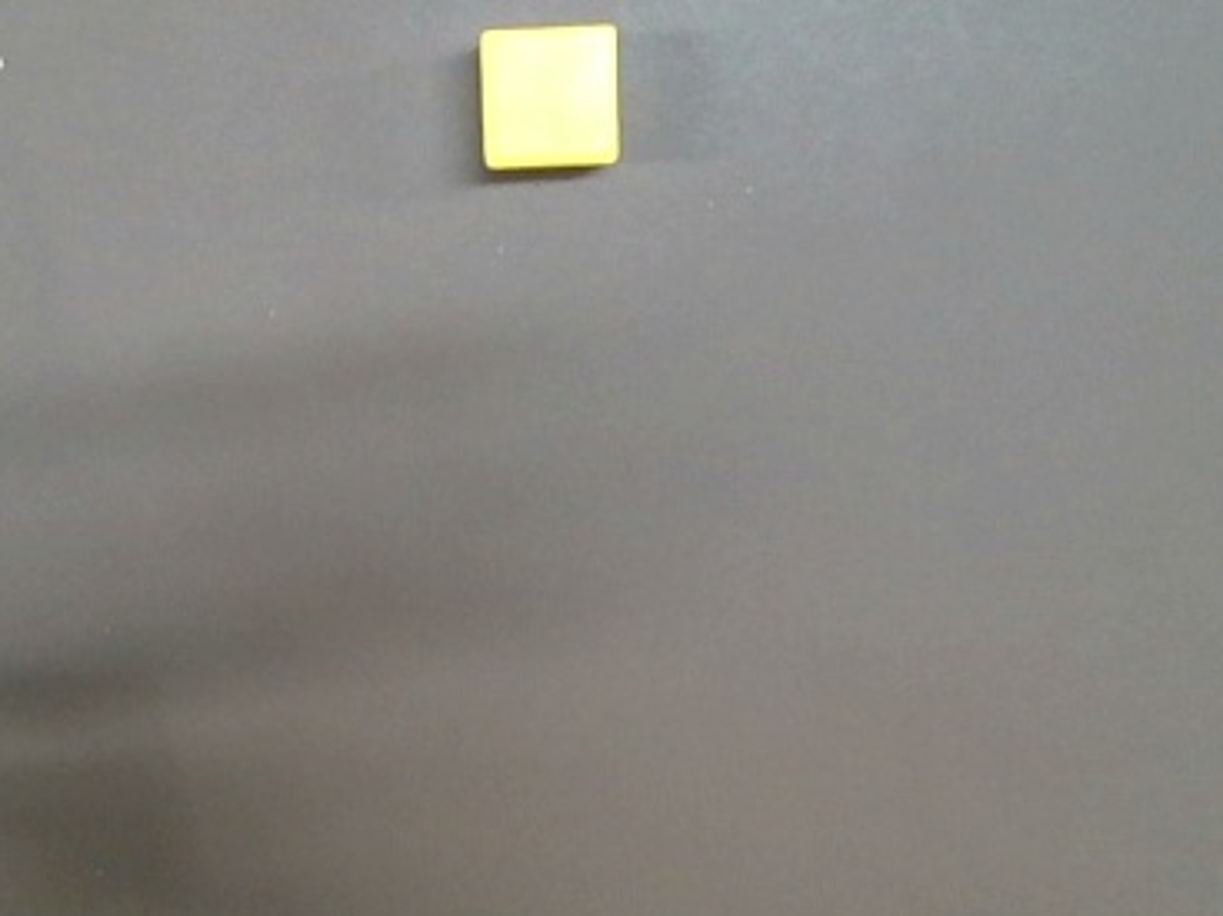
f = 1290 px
Width-wise, the block located at (554, 98) comes in at 0.052 meters.
The block located at (554, 98) sits 0.490 meters from the camera.
